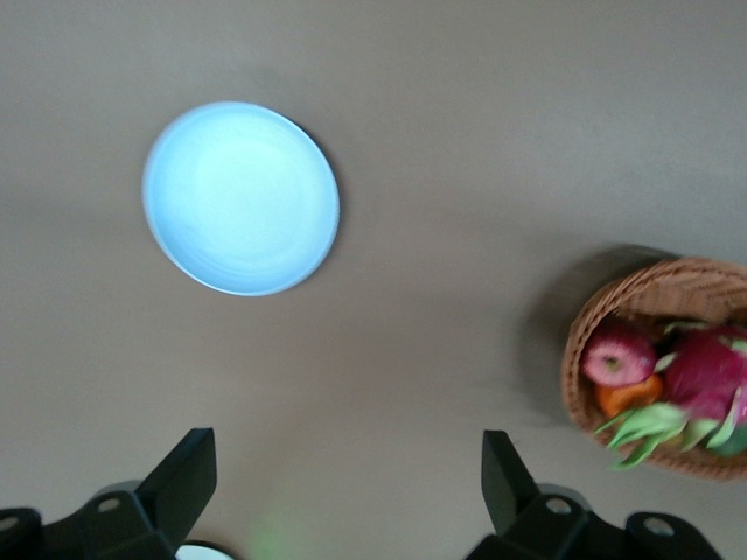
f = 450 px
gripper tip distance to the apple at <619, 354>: 39.2 cm
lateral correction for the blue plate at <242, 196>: left
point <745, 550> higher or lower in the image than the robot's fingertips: lower
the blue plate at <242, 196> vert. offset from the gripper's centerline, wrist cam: 12.9 cm up
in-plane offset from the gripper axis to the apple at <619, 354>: 25.7 cm right, 3.4 cm down
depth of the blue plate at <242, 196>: 48.7 cm
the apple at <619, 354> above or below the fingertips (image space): above
